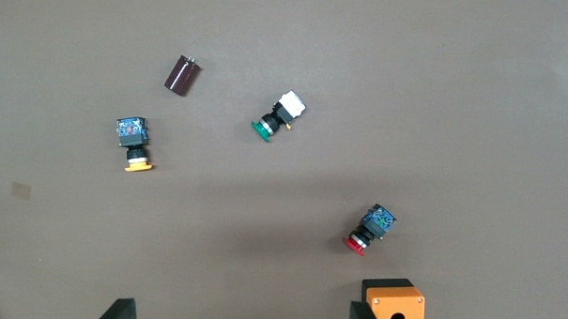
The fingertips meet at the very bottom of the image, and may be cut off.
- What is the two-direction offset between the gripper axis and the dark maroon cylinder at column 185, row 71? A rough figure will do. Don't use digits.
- left by eleven centimetres, up by seventeen centimetres
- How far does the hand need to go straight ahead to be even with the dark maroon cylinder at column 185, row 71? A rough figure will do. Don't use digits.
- thirty-eight centimetres
